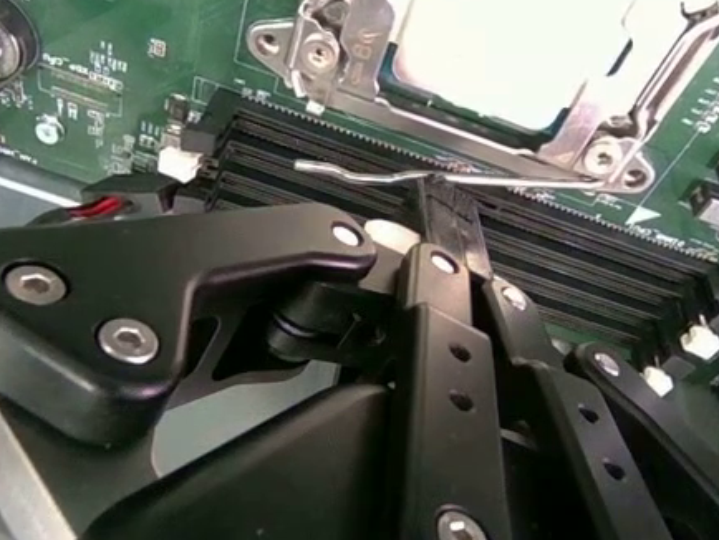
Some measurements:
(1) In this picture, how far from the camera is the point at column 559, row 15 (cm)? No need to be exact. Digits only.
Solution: 13
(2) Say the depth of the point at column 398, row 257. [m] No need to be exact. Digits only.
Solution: 0.12
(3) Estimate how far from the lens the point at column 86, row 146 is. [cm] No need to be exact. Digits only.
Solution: 18
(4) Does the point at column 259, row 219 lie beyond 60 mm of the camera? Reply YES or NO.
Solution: YES.
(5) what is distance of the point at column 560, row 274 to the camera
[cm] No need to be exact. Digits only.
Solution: 18
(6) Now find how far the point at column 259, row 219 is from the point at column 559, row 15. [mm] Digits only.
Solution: 73
